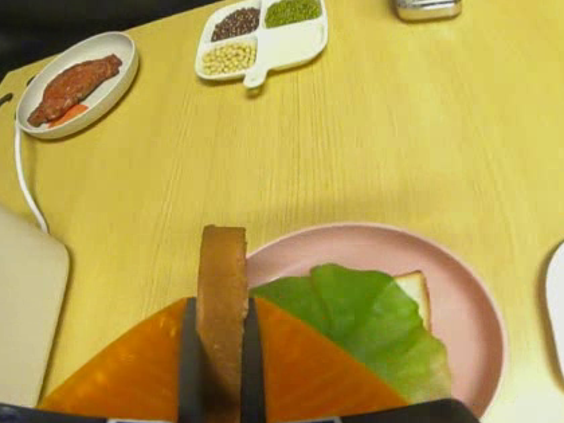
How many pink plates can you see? I can see one pink plate.
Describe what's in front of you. I'm looking down at a light wooden table with food laid out on it, and a brown piece is between my orange fingers. Below is a pink plate with green leaves over a piece of bread. Farther back are a white dish with what looks like cooked meat and a divided white tray of beans or seeds.
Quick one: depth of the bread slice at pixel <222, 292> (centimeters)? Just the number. 14.5
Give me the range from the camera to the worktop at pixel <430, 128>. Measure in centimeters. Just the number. 34.6
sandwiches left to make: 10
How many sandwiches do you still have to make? I still have 10 sandwiches to make.
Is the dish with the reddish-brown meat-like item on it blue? No, it's white.
